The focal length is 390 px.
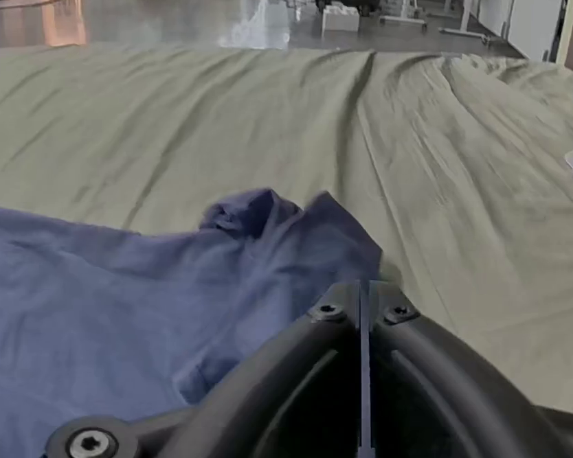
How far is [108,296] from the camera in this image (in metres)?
0.30

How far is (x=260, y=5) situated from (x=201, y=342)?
4622mm

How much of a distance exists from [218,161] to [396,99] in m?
0.33

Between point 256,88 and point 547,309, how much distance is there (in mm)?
542

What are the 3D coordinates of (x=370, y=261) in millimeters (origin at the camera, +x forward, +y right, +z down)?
(297, 63, 26)

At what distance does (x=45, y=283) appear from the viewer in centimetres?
30.0

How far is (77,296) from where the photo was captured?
0.29 metres

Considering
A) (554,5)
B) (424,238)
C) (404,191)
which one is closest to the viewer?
(424,238)

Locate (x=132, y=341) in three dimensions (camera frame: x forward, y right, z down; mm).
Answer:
(270, -112, 85)

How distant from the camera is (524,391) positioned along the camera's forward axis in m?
0.23

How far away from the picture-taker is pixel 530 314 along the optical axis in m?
0.27

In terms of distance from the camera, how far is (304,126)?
523mm

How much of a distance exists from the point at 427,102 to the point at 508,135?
0.15 m

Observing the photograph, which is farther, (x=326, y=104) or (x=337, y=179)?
(x=326, y=104)

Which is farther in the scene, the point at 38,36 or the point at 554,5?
the point at 38,36

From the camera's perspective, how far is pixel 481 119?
535mm

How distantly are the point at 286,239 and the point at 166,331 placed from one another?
0.11 m

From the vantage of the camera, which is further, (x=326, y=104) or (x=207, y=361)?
(x=326, y=104)

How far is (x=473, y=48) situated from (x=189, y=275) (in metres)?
3.32

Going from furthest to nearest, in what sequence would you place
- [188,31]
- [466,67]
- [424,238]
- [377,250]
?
1. [188,31]
2. [466,67]
3. [424,238]
4. [377,250]

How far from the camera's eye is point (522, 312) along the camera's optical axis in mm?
275

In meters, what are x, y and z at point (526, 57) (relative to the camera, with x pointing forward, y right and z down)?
(2.318, 1.793, -1.223)

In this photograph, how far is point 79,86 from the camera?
637 millimetres
